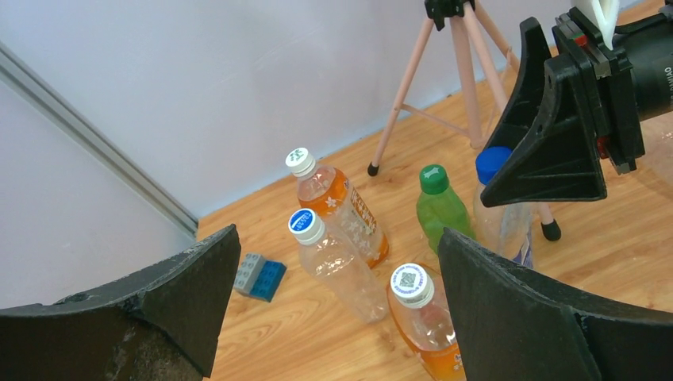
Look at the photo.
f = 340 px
If a portrait-mode effect kept the foreground crisp and blurred the background, which of the cap at [412, 285] or the green bottle at [440, 206] would end up blurrier? -> the green bottle
Which half, bottom or top, does the green bottle at [440, 206] occupy after the frame is given a three-quarter turn clockwise? -> top
If only the right half of the picture were blacked out, would the green bottle at [440, 206] be mostly blacked out too? -> yes
